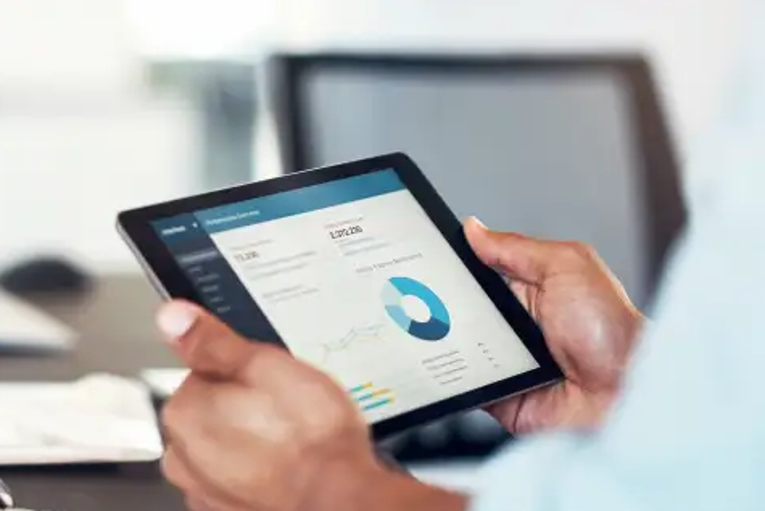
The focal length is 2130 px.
Operator: Okay, the tablet at pixel <353, 286> versus the computer mouse at pixel <44, 276>: which one's closer to the camera? Reply in plain English.
Robot: When the tablet at pixel <353, 286> and the computer mouse at pixel <44, 276> are compared by distance to the camera, the closer is the tablet.
Operator: Could you tell me how long the tablet at pixel <353, 286> is in the real world (feet)? A rough figure will do. Reply in plain English.
Robot: Based on the photo, the length of the tablet at pixel <353, 286> is estimated at 1 ft.
Operator: Distance from the computer mouse at pixel <44, 276> to the tablet at pixel <353, 286> (feet)? A rough figure will do. Reply in plain English.
Robot: Straight-line distance, the tablet at pixel <353, 286> to the computer mouse at pixel <44, 276>: 3 ft.
